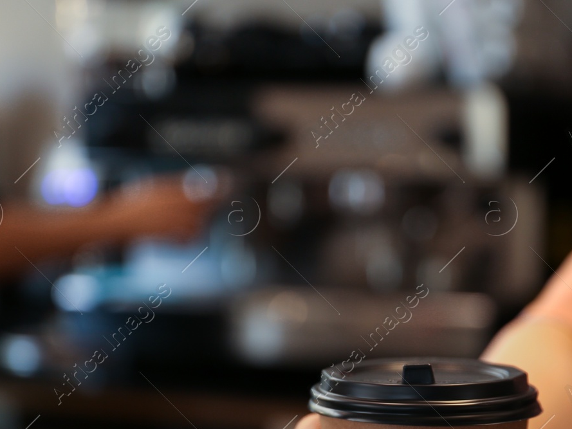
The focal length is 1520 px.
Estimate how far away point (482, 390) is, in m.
0.601
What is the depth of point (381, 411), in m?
0.595
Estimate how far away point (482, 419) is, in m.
0.597
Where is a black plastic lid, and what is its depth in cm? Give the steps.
Pixel: (425, 393)
Opposite edges: (310, 391), (536, 395)
Size in pixels = √((536 − 310)² + (395 − 391)²) = 226 px
Physical size ≈ 9.0 cm
Distance = focal length × physical size ÷ size in pixels = 1520 × 9.0 ÷ 226 = 60.5 cm
